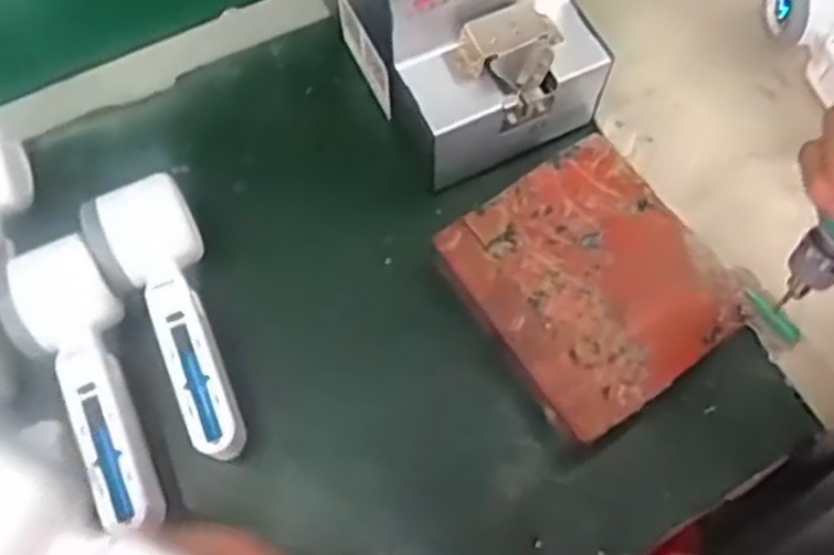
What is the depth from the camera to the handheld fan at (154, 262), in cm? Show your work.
Edge pixels: (111, 191), (241, 454)
Physical span across the line of sight ≈ 16.8 cm
Span in pixels = sqrt((241 - 111)^2 + (454 - 191)^2) = 293 px
Focal length ≈ 830 px
Depth = focal length * physical span / span in pixels = 830 * 16.8 / 293 = 47.6 cm
